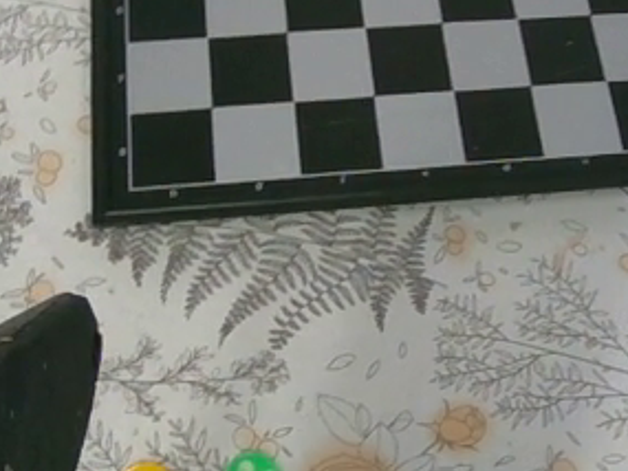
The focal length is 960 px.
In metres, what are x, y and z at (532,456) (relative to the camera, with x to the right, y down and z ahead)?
(0.089, 0.090, 0.387)

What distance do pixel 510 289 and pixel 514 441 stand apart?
0.213ft

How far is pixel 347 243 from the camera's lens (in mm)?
418

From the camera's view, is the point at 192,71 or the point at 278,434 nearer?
the point at 278,434

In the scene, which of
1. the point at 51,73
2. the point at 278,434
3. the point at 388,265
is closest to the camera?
the point at 278,434

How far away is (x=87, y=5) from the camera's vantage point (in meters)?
0.457

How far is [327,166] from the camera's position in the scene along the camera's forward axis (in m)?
0.407

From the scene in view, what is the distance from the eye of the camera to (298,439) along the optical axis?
0.388 m

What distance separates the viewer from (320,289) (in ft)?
1.345

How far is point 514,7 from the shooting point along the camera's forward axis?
17.21 inches

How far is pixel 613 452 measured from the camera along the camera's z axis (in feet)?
1.273

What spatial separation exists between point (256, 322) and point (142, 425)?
6.2cm

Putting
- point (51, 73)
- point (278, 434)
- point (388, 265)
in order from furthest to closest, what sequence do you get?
point (51, 73) → point (388, 265) → point (278, 434)

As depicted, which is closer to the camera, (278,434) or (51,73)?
(278,434)

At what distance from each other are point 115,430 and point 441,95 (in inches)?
7.76

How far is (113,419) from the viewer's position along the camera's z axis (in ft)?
1.279

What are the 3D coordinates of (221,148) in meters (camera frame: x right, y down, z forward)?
(-0.039, -0.037, 0.409)

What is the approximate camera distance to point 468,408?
1.291ft

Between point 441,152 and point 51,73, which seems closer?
point 441,152

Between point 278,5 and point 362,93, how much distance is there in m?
0.058

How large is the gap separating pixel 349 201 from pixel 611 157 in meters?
0.118

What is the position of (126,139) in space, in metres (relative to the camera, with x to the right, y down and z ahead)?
(-0.079, -0.041, 0.410)

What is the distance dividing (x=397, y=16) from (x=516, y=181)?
0.095m
